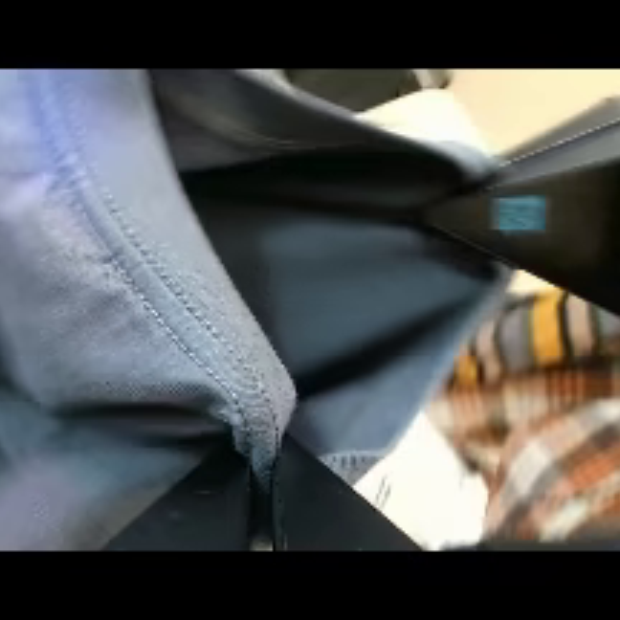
* **farther from lens, the spot at column 380, row 500 or the spot at column 429, row 113:** the spot at column 429, row 113
* **sensor-to-spot at column 391, row 477 distance:** 792 mm
* **estimated depth of the spot at column 414, row 104:** 1304 mm
* **distance the spot at column 414, row 104 to the spot at column 380, row 500:** 816 mm
* **line length the spot at column 391, row 477 to the spot at column 429, row 113:** 790 mm
